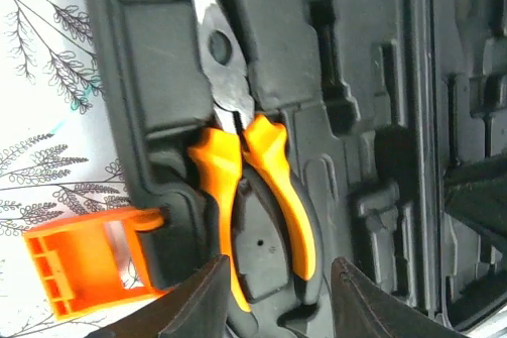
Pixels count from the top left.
How far ahead, along the approach direction, is the pliers at x=244, y=136 from the gripper fingers? Answer: 1.6 inches
Measure the gap from the fingertips to the orange latch at x=72, y=250. Answer: 3.0 inches
Question for the scene: gripper goes 2 inches ahead in its facing direction — is the black case at x=399, y=74 still beyond it? True or false? Answer: true
